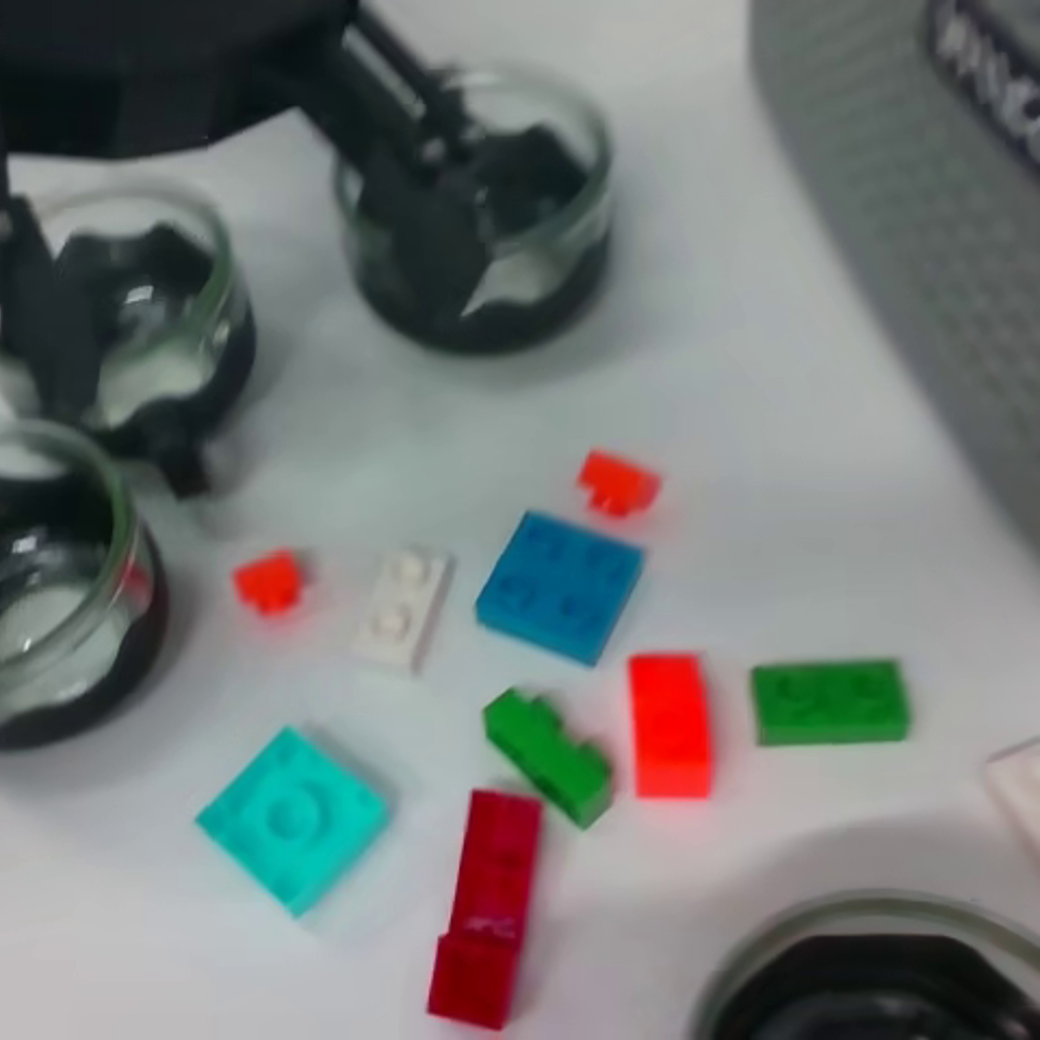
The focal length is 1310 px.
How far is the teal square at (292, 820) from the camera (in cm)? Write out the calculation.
Actual size ≈ 3.1 cm
Edges: (246, 870), (342, 768)
Apparent size = √((342 - 246)² + (870 - 768)²) = 140 px
Distance from the camera = focal length × actual size / apparent size = 1310 × 3.1 / 140 = 29.0 cm
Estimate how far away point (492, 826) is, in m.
0.282
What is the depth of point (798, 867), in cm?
27.6
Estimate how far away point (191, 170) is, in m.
0.432
